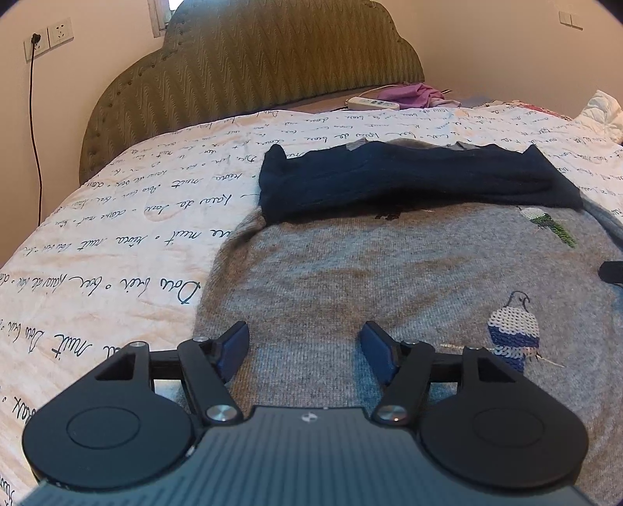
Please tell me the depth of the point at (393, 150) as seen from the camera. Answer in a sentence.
Measured from the camera, the point at (393, 150) is 12 in away.

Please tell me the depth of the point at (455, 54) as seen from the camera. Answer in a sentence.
Measured from the camera, the point at (455, 54) is 56 in away.

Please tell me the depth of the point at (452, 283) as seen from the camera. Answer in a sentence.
Measured from the camera, the point at (452, 283) is 6 in away.

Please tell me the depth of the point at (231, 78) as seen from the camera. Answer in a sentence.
Measured from the camera, the point at (231, 78) is 34 in away.

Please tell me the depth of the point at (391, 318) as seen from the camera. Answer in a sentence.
Measured from the camera, the point at (391, 318) is 6 in away.

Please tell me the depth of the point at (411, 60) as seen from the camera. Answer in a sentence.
Measured from the camera, the point at (411, 60) is 60 in away.

